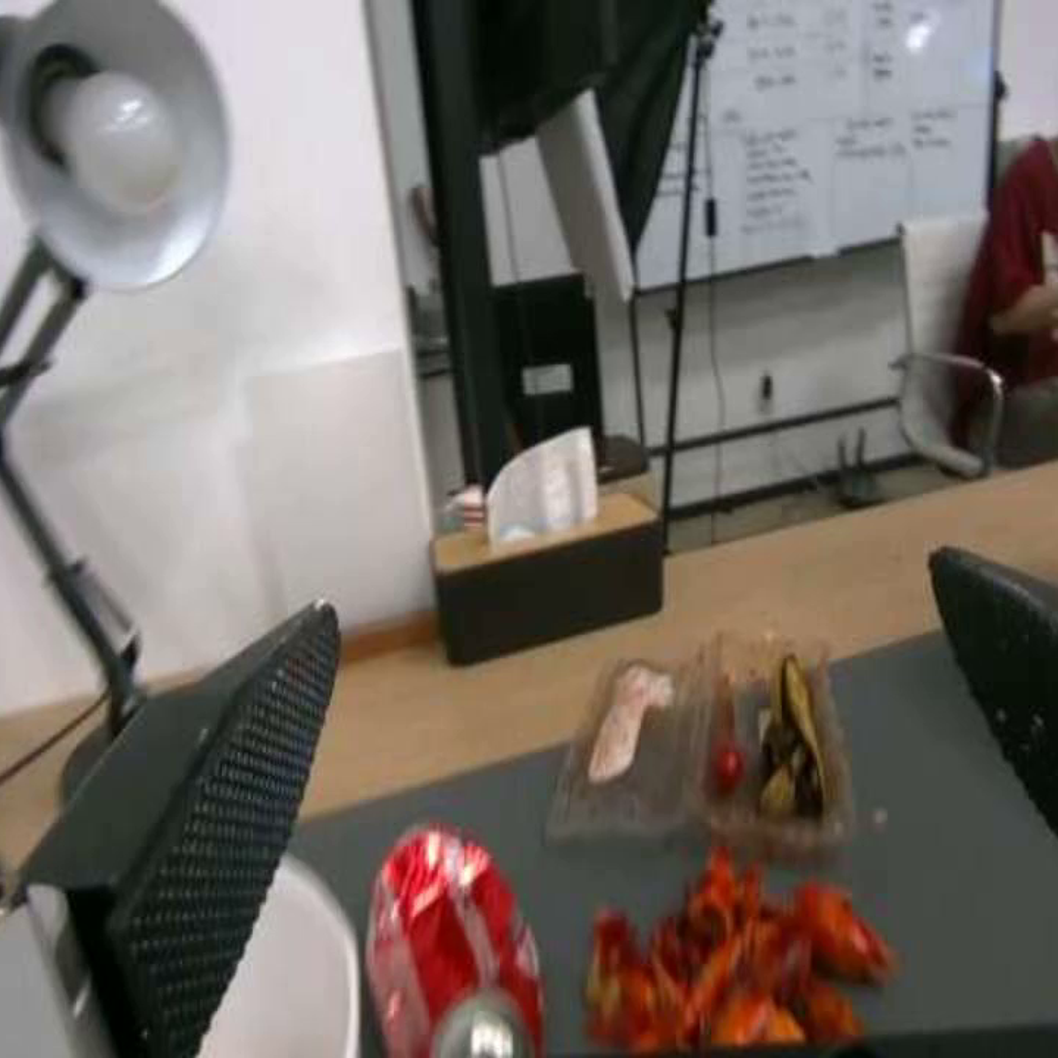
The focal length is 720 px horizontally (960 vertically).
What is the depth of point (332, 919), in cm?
31.5
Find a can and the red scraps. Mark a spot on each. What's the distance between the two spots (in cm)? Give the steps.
Can: at (448, 926), depth ≈ 38.9 cm
Red scraps: at (731, 955), depth ≈ 37.2 cm
Offset across the image ≈ 15.0 cm
Depth offset = 38.9 - 37.2 = 1.7 cm
Total distance = √(offset across the image² + depth offset²) = √(15.0² + 1.7²) = 15.1 cm
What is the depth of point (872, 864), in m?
0.437
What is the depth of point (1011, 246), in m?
1.789
